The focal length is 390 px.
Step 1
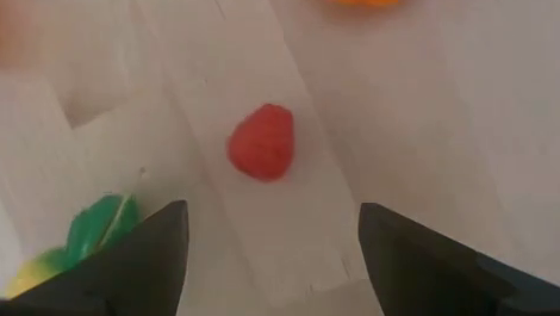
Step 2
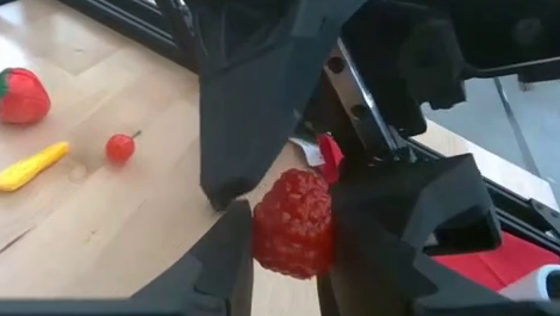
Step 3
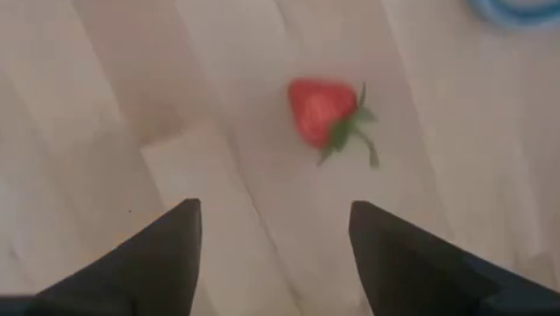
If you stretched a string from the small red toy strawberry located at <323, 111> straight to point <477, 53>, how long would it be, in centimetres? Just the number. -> 8.5
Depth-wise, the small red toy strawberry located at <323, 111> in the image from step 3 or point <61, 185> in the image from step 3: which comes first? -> small red toy strawberry located at <323, 111> in the image from step 3
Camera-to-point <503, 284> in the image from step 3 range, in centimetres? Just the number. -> 6.5
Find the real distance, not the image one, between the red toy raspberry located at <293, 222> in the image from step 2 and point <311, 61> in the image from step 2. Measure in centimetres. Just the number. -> 3.8
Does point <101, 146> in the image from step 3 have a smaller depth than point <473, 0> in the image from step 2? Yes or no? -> No.
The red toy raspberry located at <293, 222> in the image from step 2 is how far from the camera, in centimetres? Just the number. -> 9.4
